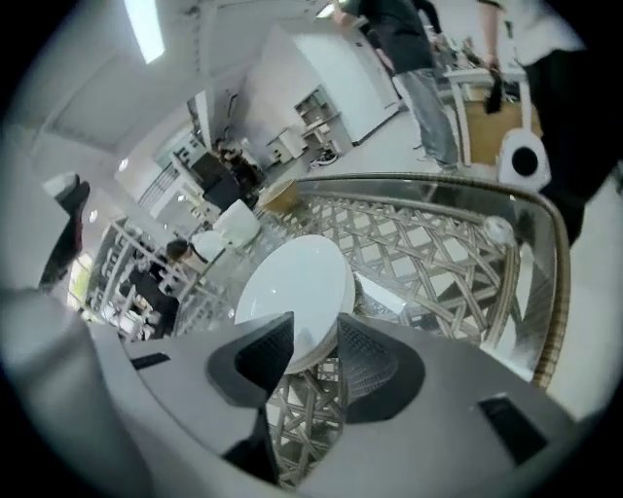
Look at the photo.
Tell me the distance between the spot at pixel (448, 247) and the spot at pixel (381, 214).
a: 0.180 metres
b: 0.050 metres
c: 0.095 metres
c
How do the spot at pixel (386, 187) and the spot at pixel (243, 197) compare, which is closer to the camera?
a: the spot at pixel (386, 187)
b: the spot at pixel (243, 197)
a
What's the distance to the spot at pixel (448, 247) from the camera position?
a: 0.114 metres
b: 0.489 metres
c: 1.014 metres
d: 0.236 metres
a
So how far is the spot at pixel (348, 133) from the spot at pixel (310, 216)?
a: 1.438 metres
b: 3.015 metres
b
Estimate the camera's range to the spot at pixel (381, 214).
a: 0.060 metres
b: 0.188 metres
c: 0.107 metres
b
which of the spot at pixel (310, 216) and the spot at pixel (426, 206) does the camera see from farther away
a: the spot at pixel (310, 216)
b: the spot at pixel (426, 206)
a
